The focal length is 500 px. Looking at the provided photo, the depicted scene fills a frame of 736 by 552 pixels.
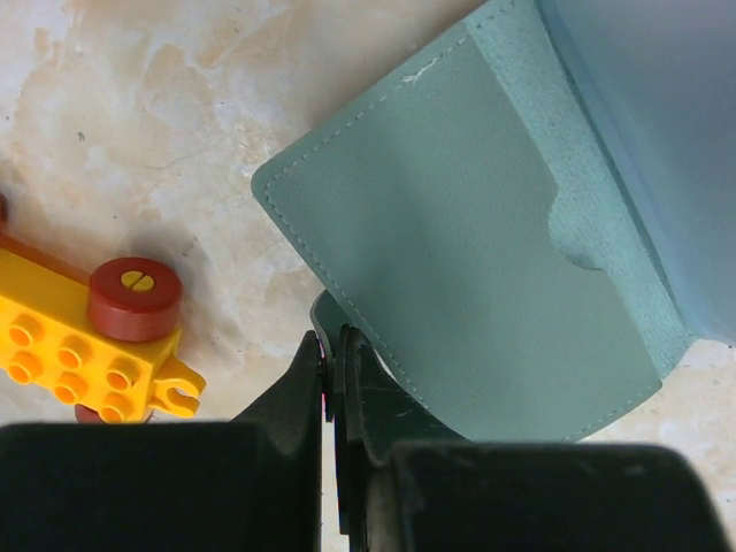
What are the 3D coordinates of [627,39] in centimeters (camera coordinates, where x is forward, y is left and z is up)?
(10.6, -5.4, 4.9)

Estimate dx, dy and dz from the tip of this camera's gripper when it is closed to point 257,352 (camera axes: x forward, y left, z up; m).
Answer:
(0.021, 0.030, -0.007)

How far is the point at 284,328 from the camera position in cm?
16.3

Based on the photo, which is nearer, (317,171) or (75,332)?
(317,171)

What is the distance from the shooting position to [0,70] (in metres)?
0.136

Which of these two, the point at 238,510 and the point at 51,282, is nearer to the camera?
the point at 238,510

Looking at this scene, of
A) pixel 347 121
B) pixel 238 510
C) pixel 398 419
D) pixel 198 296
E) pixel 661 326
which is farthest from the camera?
pixel 198 296

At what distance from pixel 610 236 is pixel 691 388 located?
0.200 ft

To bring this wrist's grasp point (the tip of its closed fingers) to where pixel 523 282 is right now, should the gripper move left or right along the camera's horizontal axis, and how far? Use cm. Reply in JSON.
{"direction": "right", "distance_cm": 4.7}

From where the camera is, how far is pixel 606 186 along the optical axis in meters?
0.121

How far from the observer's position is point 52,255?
16.4cm

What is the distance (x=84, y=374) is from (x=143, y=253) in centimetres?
4.2

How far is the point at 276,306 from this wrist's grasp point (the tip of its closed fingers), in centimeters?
2.5

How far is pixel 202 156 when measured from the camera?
5.47 inches

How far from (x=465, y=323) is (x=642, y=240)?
0.048 m

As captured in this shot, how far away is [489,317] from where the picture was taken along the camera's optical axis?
0.127 meters

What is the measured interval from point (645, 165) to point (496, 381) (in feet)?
0.207

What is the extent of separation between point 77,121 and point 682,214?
0.162 m

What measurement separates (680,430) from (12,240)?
22.6cm

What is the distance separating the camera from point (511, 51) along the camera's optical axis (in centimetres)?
11.0

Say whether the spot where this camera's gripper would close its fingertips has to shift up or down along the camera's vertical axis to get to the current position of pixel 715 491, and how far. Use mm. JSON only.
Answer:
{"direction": "down", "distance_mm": 51}

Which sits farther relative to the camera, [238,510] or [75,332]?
[75,332]

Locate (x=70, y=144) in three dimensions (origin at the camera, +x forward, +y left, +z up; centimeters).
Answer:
(14.3, 8.9, 4.0)

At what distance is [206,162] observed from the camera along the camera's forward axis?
0.458 feet

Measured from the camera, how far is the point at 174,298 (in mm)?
148

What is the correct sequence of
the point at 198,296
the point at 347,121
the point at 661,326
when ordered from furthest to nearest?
1. the point at 198,296
2. the point at 661,326
3. the point at 347,121

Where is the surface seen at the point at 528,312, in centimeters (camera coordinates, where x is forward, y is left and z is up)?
(12.7, -4.0, -0.9)
